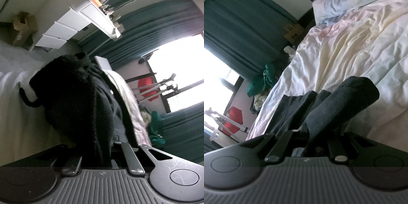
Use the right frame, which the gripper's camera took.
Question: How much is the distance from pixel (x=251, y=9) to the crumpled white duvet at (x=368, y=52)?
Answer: about 2008mm

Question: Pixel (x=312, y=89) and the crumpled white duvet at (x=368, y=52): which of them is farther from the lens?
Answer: pixel (x=312, y=89)

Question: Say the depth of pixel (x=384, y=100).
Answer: about 181mm

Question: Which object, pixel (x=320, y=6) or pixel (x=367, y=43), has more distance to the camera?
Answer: pixel (x=320, y=6)

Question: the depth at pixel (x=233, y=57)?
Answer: about 1400mm

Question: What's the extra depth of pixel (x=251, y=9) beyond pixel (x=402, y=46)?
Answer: about 1113mm

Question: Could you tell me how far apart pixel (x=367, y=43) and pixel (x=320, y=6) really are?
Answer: about 680mm

